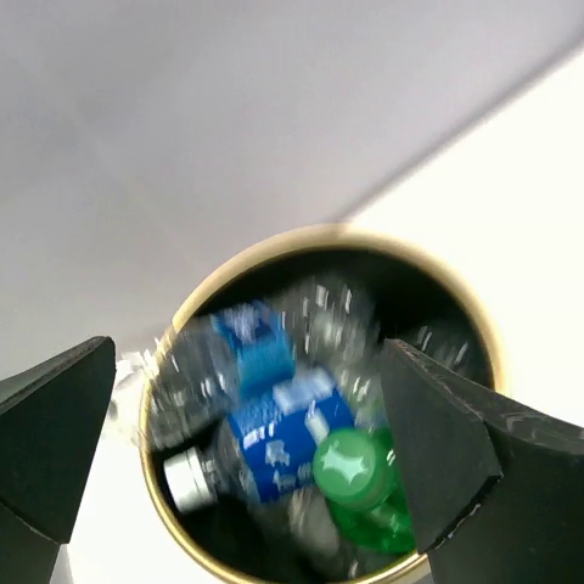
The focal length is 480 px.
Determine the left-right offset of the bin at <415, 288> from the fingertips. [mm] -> My estimate is 105 millimeters right.
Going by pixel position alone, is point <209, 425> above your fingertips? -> No.
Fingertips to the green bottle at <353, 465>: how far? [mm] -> About 83 millimeters.
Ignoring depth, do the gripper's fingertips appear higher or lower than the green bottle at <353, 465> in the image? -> In the image, the gripper's fingertips appear higher than the green bottle at <353, 465>.
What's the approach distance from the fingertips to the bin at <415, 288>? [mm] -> Approximately 122 millimeters.
